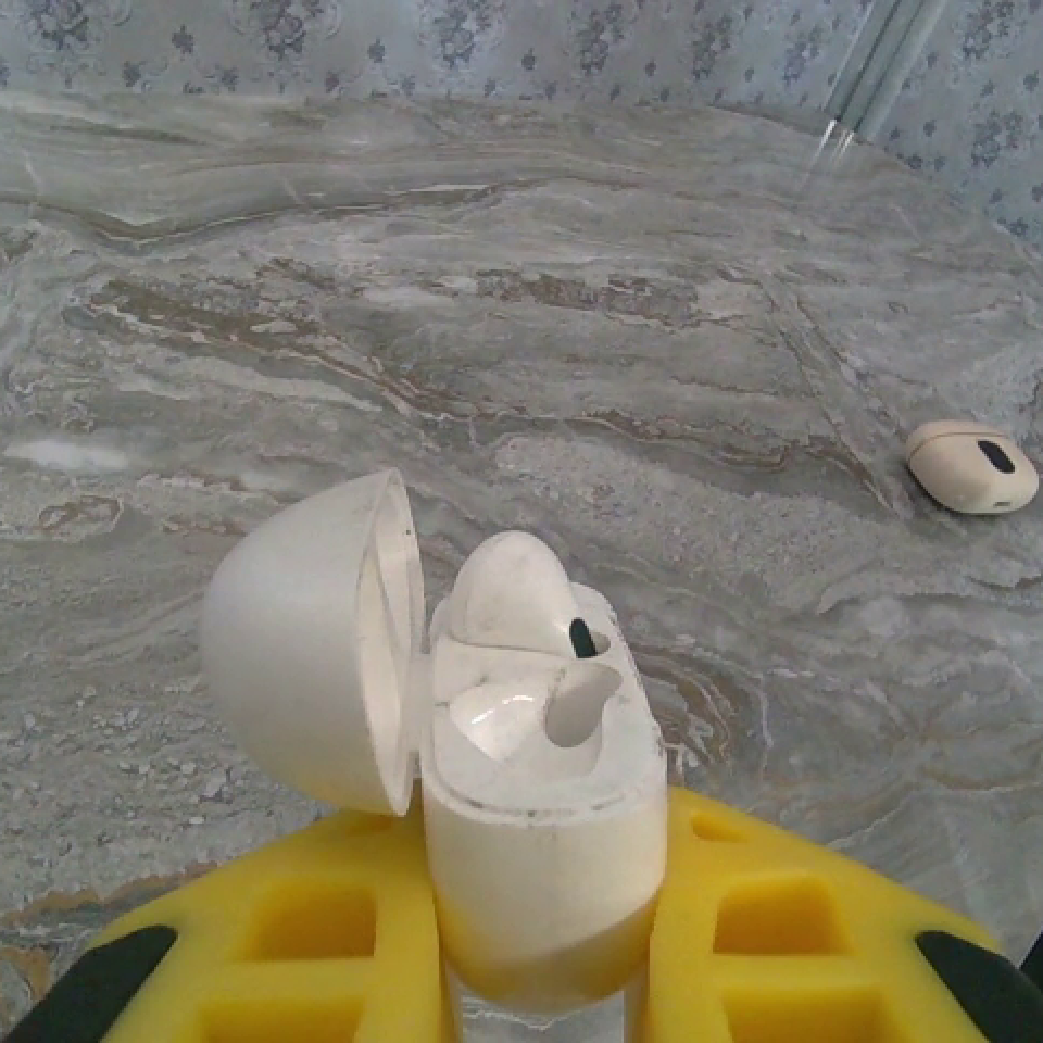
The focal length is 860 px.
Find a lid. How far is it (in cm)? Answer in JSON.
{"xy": [313, 607], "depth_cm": 6.0}
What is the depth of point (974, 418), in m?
0.42
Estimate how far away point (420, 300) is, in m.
0.36
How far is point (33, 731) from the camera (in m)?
0.20
